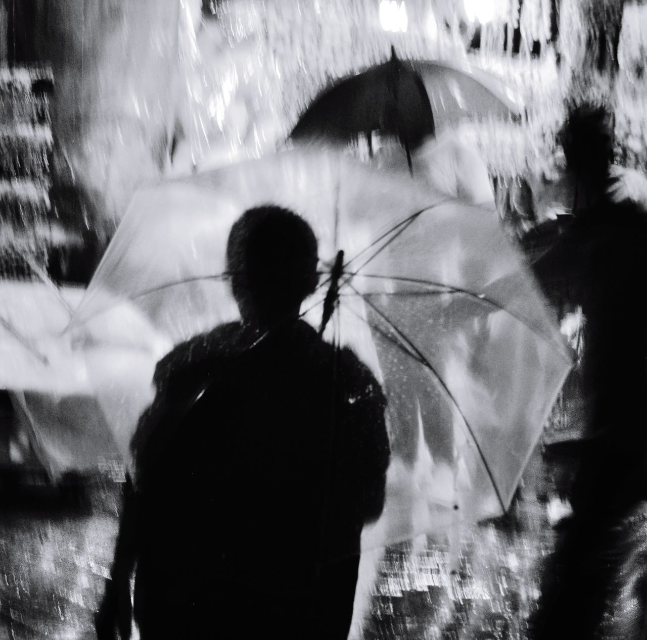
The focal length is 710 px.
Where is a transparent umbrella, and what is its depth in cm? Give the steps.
Location: (377, 306)
Edges: (133, 205), (548, 407)
Span in the image = √((548 - 133)² + (407 - 205)²) = 462 px
True span ≈ 87.2 cm
Depth = focal length × true span / span in the image = 710 × 87.2 / 462 = 134.0 cm
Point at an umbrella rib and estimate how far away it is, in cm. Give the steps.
Location: (444, 388)
Edges: (351, 285), (504, 510)
Span in the image = √((504 - 351)² + (510 - 285)²) = 272 px
True span ≈ 51.6 cm
Depth = focal length × true span / span in the image = 710 × 51.6 / 272 = 134.7 cm
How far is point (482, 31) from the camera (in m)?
1.343
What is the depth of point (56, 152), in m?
1.369
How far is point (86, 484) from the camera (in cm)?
140.2
